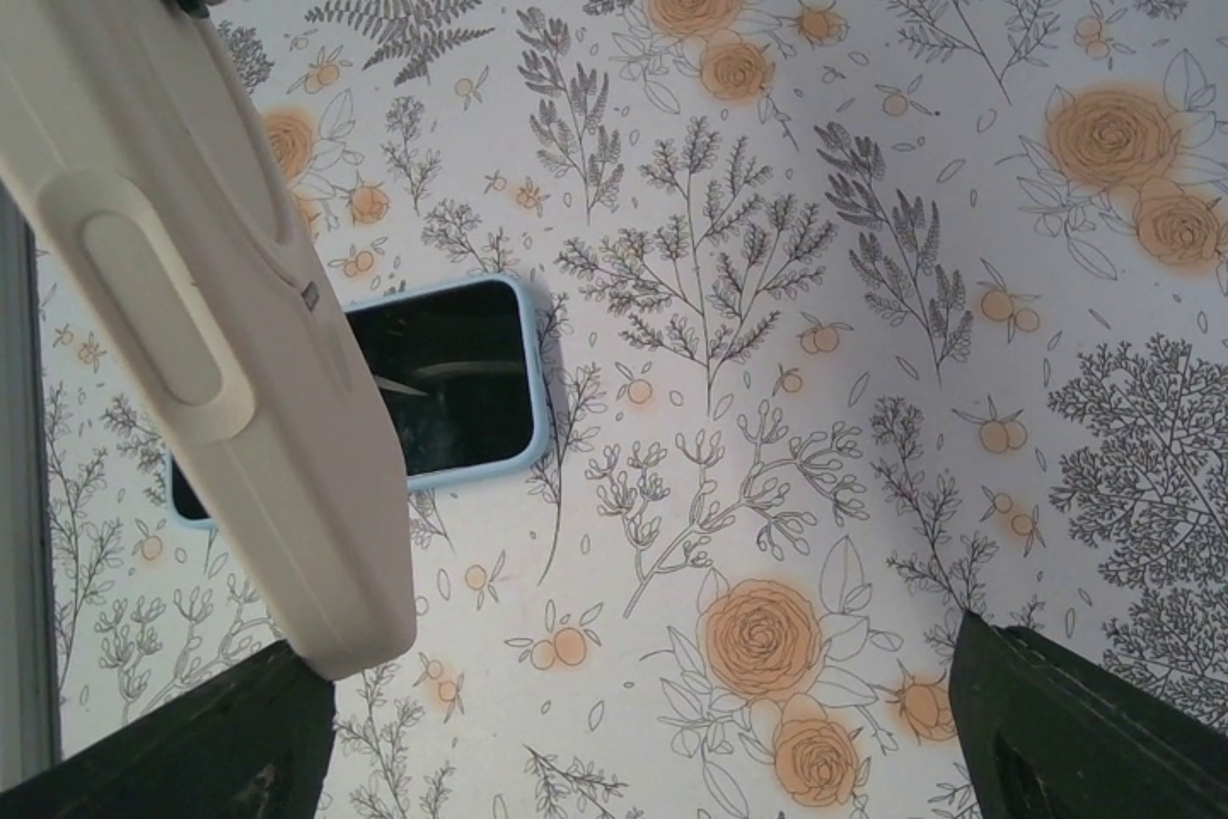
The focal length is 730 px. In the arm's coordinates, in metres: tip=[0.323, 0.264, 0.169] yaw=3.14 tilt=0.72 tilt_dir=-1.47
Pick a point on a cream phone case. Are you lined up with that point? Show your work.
Cream phone case: at (89, 84)
Where the gripper would land if it went straight down: (708, 644)
Offset right in the image ≈ -0.042 m
Offset up in the image ≈ 0.051 m
Image right, in the arm's axes = (cos(yaw), sin(yaw)) = (cos(3.14), sin(3.14)) = (-1.000, 0.002)
Image up, in the arm's axes = (-sin(yaw), cos(yaw)) = (-0.002, -1.000)
Move = offset right × image right + offset up × image up = -0.042 × (-1.000, 0.002) + 0.051 × (-0.002, -1.000) = (0.042, -0.051) m
New position = tip + move = (0.323, 0.264) + (0.042, -0.051) = (0.365, 0.213) m
Distance to move = √(0.042² + (-0.051)²) = 0.066 m
Lined up (within 0.02 m)? 0.066 ≥ 0.02, so no
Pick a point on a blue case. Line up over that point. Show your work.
Blue case: at (471, 473)
Where the gripper would land if it went straight down: (708, 644)
Offset right in the image ≈ -0.082 m
Offset up in the image ≈ 0.059 m
Image right, in the arm's axes = (cos(yaw), sin(yaw)) = (cos(3.14), sin(3.14)) = (-1.000, 0.002)
Image up, in the arm's axes = (-sin(yaw), cos(yaw)) = (-0.002, -1.000)
Move = offset right × image right + offset up × image up = -0.082 × (-1.000, 0.002) + 0.059 × (-0.002, -1.000) = (0.082, -0.059) m
New position = tip + move = (0.323, 0.264) + (0.082, -0.059) = (0.405, 0.205) m
Distance to move = √(0.082² + (-0.059)²) = 0.101 m
Already lined up (within 0.02 m)? 0.101 ≥ 0.02, so no
